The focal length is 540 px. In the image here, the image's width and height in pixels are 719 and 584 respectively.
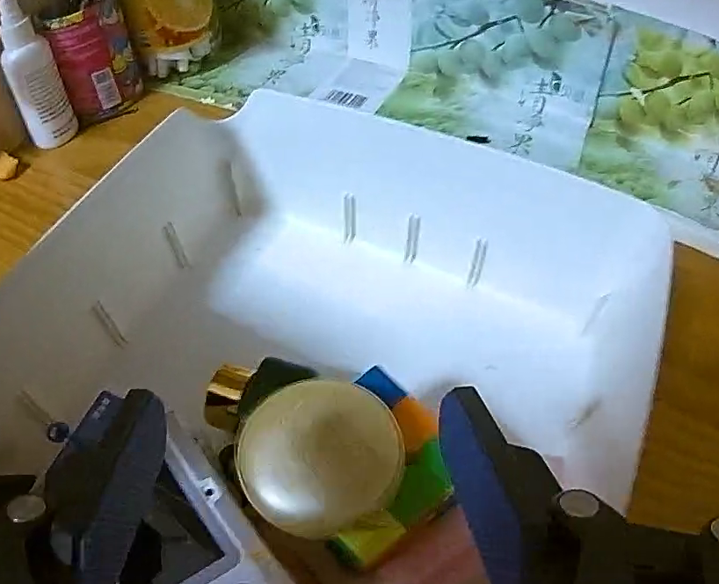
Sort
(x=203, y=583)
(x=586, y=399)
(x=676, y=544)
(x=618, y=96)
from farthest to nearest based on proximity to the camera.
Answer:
(x=618, y=96) > (x=586, y=399) > (x=203, y=583) > (x=676, y=544)

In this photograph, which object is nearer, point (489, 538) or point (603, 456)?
point (489, 538)

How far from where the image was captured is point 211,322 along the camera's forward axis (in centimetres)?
28.9

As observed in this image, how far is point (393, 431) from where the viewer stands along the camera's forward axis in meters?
0.18

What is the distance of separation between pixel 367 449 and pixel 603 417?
4.04 inches

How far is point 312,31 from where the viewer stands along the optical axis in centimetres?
45.0

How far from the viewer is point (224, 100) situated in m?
0.42

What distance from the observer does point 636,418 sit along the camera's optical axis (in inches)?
6.35

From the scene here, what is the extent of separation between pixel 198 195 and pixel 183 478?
0.560 ft

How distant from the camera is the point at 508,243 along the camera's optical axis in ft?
0.88

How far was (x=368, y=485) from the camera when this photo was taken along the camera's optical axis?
0.17 meters

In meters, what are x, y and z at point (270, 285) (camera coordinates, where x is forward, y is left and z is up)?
(0.302, 0.050, 0.004)

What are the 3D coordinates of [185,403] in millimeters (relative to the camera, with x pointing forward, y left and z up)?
(259, 86, -57)

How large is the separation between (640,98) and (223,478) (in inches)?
15.08

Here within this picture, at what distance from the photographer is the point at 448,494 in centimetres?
18.0

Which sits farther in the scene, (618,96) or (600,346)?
(618,96)

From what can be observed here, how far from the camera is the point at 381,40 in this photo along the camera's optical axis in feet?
1.40

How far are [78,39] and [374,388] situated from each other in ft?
1.17

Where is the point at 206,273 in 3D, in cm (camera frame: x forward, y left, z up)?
(30.7, 8.9, 1.1)

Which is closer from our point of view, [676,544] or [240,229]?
[676,544]

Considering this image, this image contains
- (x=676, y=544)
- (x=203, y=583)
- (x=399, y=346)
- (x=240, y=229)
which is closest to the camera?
(x=676, y=544)

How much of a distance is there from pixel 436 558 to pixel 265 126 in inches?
9.06

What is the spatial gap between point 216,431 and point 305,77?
12.32 inches
